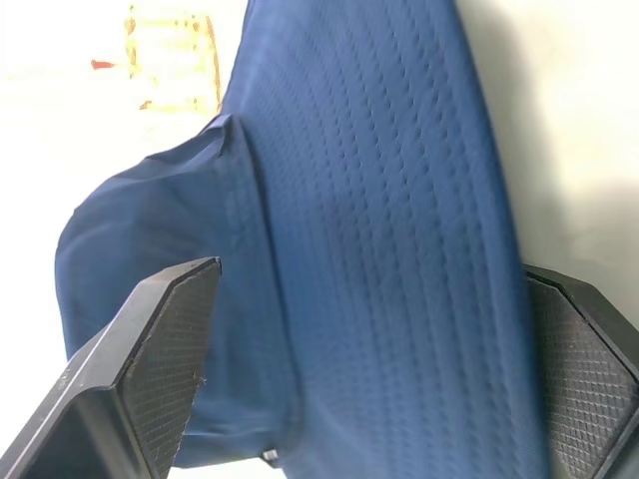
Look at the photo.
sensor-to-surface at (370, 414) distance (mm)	124
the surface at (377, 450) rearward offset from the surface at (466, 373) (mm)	40
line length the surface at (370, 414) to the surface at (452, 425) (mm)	39
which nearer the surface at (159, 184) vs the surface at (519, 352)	surface at (519, 352)
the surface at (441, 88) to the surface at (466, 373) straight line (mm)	61
